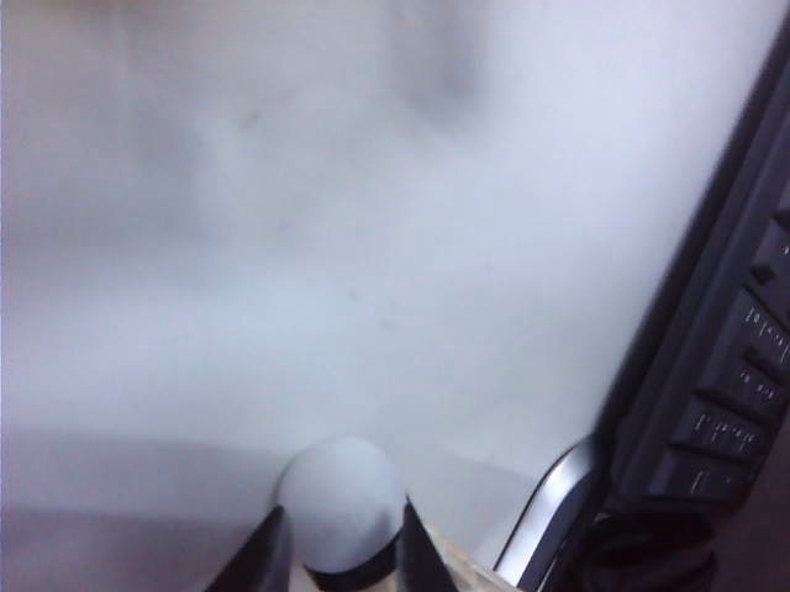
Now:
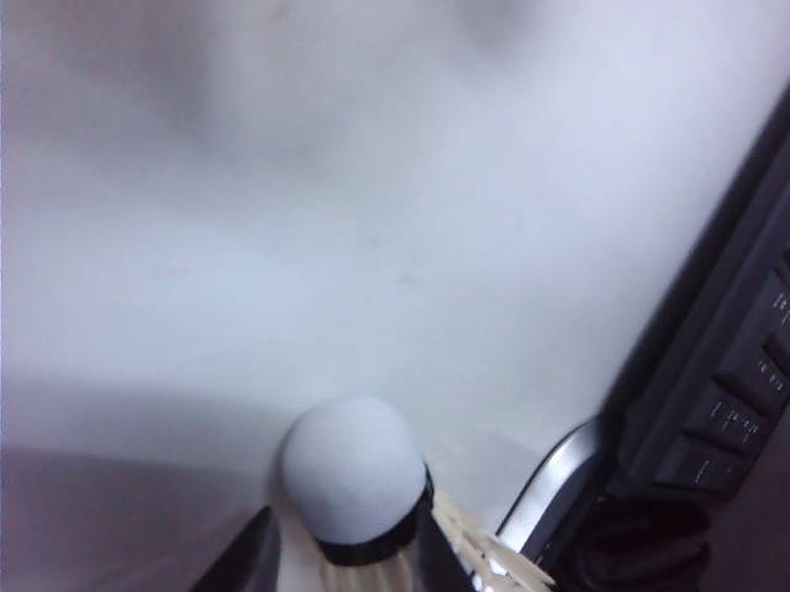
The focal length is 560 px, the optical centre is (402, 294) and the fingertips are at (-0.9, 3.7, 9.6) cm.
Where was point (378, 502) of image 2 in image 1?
[362, 537]
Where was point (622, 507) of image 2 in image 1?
[624, 522]
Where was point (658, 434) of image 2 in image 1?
[645, 449]
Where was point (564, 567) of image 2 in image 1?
[572, 584]
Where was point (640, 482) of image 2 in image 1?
[632, 496]
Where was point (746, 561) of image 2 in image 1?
[758, 569]
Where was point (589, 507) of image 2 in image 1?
[588, 526]
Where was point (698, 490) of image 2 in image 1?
[696, 501]
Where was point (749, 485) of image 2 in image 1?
[757, 493]
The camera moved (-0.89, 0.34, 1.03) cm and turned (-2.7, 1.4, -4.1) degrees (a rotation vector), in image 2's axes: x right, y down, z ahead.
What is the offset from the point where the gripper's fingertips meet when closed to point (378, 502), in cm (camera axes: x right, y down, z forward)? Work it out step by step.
Same point in image 1: (362, 537)
Lens distortion: small
With the camera's turn undone = (362, 537) rotated by (2.7, -1.4, 4.1) degrees = (333, 503)
Parallax in x = 333 - 378 = -45 px
Pixels from centre = 333 - 402 = -69 px
Depth = (focal length · move right - pixels from centre · move ahead) / parallax = (560 · (-0.89) - (-69) · 1.03) / (-45) = (-498.4 - (-71.07)) / (-45) = -427.33 / (-45) = 9.5 cm
Right of the camera = (x - centre x) · depth / focal length = (378 - 402) · 9.5 / 560 = -0.4 cm
Down from the camera = (y - centre y) · depth / focal length = (502 - 294) · 9.5 / 560 = 3.5 cm
Offset = (right, down, depth) - fingertips = (-0.4, 3.5, 9.5) - (-0.9, 3.7, 9.6) = (0.5, -0.2, -0.1) cm
Would closing now pinch that exact spot? yes
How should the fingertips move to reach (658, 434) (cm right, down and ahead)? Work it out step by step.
Same point in image 1: (645, 449)
Lens distortion: small
With the camera's turn undone = (645, 449) rotated by (2.7, -1.4, 4.1) degrees = (616, 436)
Parallax in x = 616 - 658 = -42 px
Pixels from centre = 616 - 402 = 214 px
Depth = (focal length · move right - pixels from centre · move ahead) / parallax = (560 · (-0.89) - 214 · 1.03) / (-42) = (-498.4 - 220.42) / (-42) = -718.82 / (-42) = 17.1 cm
Right of the camera = (x - centre x) · depth / focal length = (658 - 402) · 17.1 / 560 = 7.8 cm
Down from the camera = (y - centre y) · depth / focal length = (434 - 294) · 17.1 / 560 = 4.3 cm
Offset = (right, down, depth) - fingertips = (7.8, 4.3, 17.1) - (-0.9, 3.7, 9.6) = (8.7, 0.6, 7.5) cm
Would closing now pinch that exact spot? no
